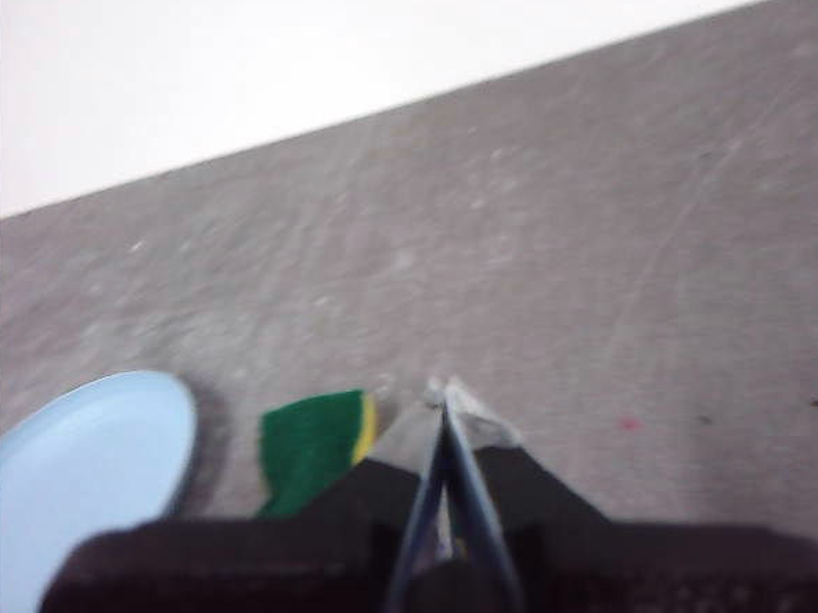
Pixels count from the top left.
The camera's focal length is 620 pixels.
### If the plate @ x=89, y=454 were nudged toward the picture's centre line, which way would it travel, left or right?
right

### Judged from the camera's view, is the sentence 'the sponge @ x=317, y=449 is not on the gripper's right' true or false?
true

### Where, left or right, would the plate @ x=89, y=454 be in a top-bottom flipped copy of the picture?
left

